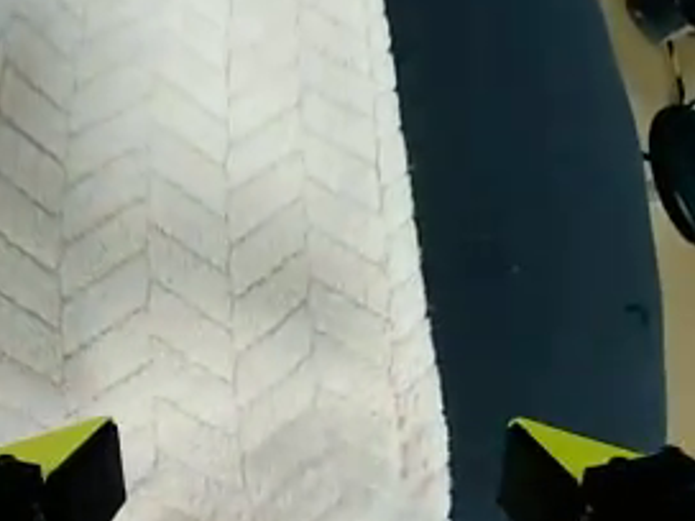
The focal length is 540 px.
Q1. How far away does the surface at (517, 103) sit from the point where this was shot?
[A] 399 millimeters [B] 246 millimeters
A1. B

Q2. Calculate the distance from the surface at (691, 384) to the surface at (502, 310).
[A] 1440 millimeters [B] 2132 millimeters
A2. A

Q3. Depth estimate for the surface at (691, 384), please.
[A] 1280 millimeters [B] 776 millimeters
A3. A

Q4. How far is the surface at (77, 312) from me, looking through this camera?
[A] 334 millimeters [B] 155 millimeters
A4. B

